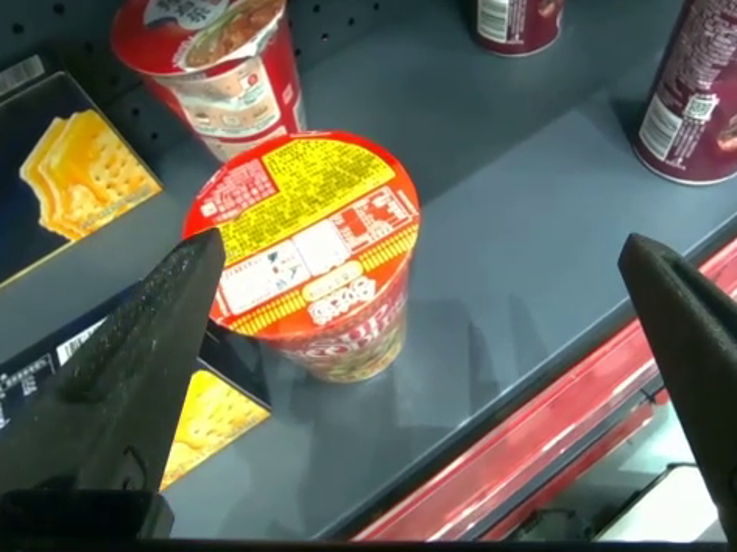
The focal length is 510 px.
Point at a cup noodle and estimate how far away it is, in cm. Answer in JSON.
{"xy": [203, 39], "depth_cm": 27.0}
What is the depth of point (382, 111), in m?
0.37
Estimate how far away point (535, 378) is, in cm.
27.0
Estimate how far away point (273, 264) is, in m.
0.20
